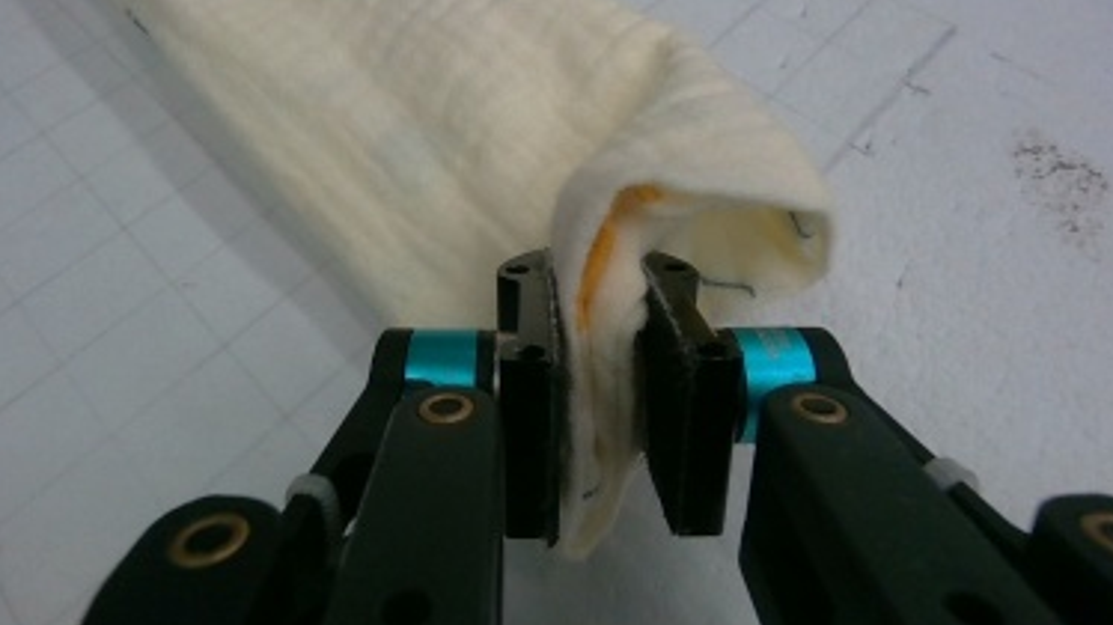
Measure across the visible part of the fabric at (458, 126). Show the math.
Actual size ≈ 7.7 cm
Edges: (321, 240), (613, 0)
Size in the image = sqrt((613 - 321)^2 + (240 - 0)^2) = 378 px
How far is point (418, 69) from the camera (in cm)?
12.9
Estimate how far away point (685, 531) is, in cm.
8.3
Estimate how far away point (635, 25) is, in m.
0.127
